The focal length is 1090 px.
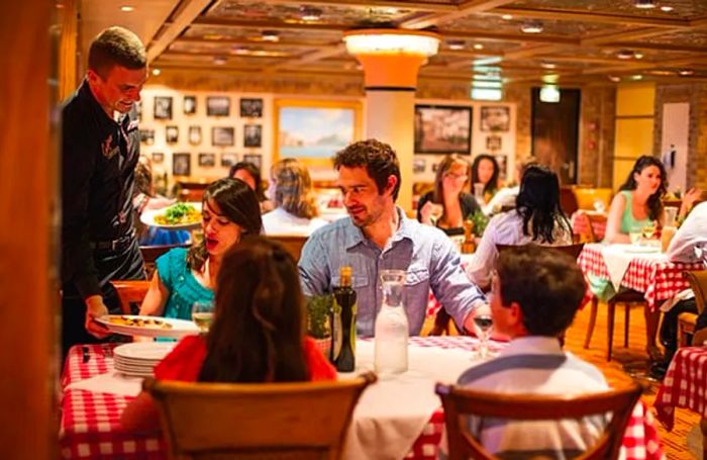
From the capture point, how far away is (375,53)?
1052 cm

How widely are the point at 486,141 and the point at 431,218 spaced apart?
35.8 feet

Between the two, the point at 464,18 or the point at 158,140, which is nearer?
the point at 464,18

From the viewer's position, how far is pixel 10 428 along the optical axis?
6.13 feet

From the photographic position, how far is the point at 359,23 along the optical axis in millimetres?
10445

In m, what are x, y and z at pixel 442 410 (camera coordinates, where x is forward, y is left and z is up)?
(2.65, -0.22, -0.44)

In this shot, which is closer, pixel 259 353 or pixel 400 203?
pixel 259 353

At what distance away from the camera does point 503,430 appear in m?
2.39

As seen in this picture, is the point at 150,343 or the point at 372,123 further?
the point at 372,123

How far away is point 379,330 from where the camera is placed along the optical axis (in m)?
3.08

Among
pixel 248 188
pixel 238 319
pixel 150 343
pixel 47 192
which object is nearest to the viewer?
pixel 47 192

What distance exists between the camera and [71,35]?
7.33 m

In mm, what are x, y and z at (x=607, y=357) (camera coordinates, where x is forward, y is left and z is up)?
(8219, -1910, -957)

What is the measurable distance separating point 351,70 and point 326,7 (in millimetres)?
7604

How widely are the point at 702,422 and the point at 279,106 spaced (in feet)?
47.8

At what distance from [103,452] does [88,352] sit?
34.0 inches

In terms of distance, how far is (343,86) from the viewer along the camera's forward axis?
18.3m

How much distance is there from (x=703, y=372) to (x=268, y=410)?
2.19 metres

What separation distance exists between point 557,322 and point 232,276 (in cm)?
76

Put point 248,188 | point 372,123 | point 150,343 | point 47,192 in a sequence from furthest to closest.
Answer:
point 372,123, point 248,188, point 150,343, point 47,192

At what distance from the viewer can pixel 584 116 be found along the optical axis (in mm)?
19531

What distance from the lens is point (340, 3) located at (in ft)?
27.8

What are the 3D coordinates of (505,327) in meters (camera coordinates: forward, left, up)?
(2.55, -0.35, -0.23)
